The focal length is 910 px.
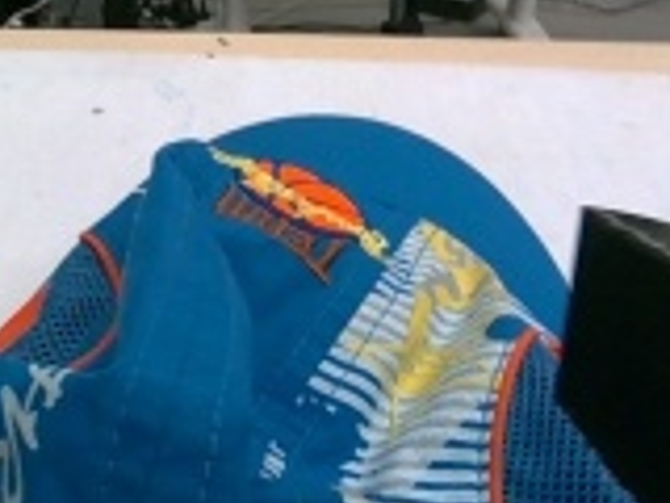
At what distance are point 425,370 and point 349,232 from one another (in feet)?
0.118

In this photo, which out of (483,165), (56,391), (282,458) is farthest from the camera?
(483,165)

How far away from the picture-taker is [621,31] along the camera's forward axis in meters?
2.174

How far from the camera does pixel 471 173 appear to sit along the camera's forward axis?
305 millimetres

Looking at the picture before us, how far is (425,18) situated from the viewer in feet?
7.025

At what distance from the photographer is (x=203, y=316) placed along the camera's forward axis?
0.387 ft

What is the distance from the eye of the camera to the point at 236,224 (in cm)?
19.5

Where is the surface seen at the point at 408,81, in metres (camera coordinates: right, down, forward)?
(0.029, -0.071, 0.392)

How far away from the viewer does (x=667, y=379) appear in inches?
3.62

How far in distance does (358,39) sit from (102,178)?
0.540 ft

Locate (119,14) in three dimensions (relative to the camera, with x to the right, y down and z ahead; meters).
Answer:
(-0.438, -0.485, 1.806)

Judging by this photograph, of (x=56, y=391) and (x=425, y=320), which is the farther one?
(x=425, y=320)

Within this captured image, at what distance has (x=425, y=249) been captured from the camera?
221 millimetres

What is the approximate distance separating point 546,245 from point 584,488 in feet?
0.471

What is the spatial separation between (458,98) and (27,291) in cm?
19.8

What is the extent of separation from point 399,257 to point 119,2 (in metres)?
1.721

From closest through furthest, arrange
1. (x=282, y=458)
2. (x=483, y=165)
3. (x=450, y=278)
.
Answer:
(x=282, y=458) < (x=450, y=278) < (x=483, y=165)

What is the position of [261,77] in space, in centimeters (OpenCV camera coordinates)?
(-3.2, -7.4, 39.0)

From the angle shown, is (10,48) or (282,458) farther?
(10,48)

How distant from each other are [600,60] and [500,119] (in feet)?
0.309

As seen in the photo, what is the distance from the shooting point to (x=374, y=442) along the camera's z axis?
18.0 cm

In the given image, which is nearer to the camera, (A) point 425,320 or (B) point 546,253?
(A) point 425,320

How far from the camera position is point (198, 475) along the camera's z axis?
0.325ft
